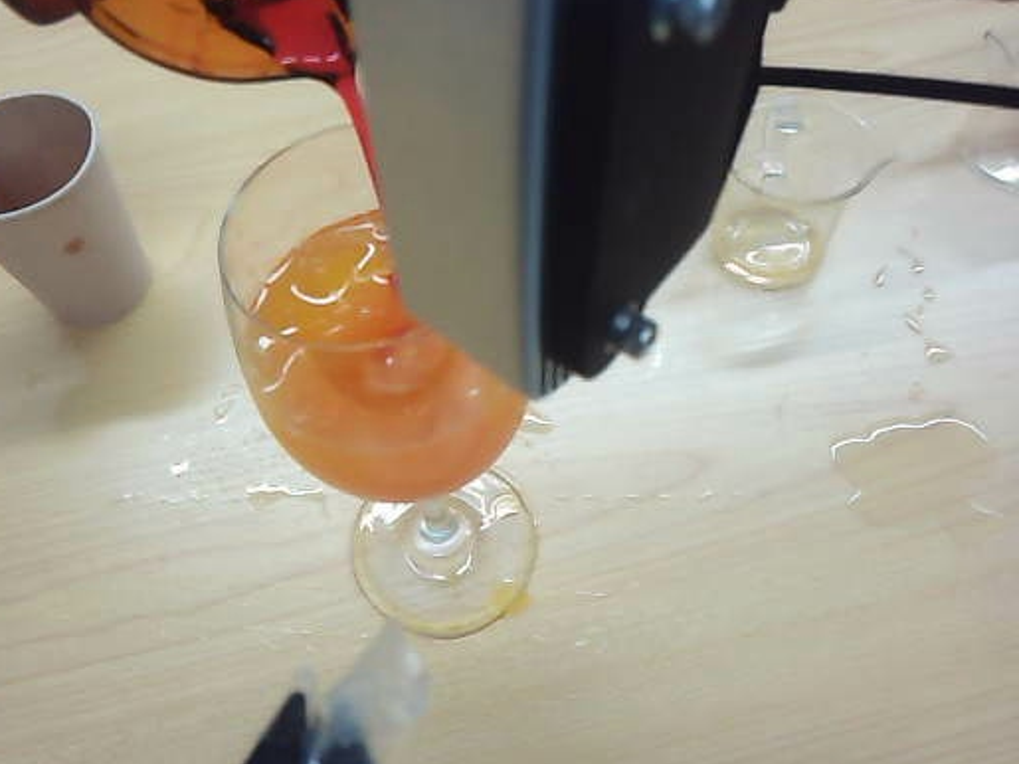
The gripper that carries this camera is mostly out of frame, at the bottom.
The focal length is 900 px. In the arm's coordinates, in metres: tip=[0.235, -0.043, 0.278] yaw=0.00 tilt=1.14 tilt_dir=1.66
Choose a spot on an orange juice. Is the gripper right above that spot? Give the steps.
Orange juice: pixel (386, 379)
Where the gripper would land: below the picture
Gap right in the picture ≈ -0.007 m
Gap up in the picture ≈ 0.091 m
Picture right, in the arm's axes = (cos(yaw), sin(yaw)) = (cos(0.00), sin(0.00)) = (1.000, 0.000)
Picture up, in the arm's axes = (-sin(yaw), cos(yaw)) = (0.000, 1.000)
Move = gap right * picture right + gap up * picture up = -0.007 * (1.000, 0.000) + 0.091 * (0.000, 1.000) = (-0.007, 0.091) m
New position = tip + move = (0.235, -0.043) + (-0.007, 0.091) = (0.228, 0.048) m
Length of the move = sqrt((-0.007)^2 + 0.091^2) = 0.091 m
Lined up (within 0.02 m)? 0.091 >= 0.02, so no
